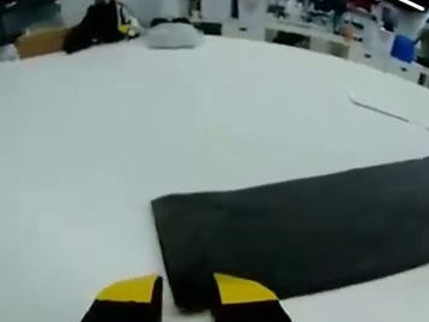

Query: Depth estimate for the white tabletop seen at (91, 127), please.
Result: 28.7 centimetres
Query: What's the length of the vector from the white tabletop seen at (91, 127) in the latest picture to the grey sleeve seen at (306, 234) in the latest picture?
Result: 26.6 centimetres
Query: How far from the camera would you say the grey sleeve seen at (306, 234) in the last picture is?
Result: 16.4 centimetres
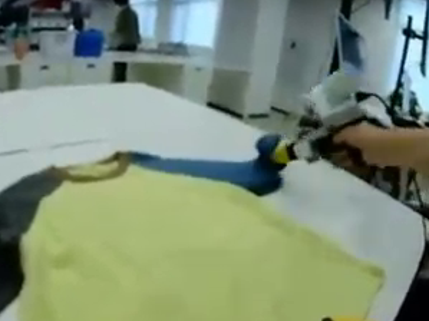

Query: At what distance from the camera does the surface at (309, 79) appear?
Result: 454.9 centimetres
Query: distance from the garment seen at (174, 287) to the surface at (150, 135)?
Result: 43.9 centimetres
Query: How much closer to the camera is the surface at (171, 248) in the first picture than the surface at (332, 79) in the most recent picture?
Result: 26.7 centimetres
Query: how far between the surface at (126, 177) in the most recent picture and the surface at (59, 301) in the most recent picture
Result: 25.3 centimetres
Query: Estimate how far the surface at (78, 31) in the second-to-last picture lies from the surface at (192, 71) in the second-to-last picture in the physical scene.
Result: 61.2 centimetres
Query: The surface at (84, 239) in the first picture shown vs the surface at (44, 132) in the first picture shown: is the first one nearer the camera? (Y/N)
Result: Y
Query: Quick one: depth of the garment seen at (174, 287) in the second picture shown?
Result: 26.3 centimetres
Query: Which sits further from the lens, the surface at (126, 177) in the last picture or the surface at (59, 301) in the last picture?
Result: the surface at (126, 177) in the last picture
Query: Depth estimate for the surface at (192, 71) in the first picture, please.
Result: 50.7 centimetres
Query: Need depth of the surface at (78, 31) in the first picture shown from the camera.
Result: 77.3 centimetres
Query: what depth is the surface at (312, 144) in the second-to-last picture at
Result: 28.0 centimetres
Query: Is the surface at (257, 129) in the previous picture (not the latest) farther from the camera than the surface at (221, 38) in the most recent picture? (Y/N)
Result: N
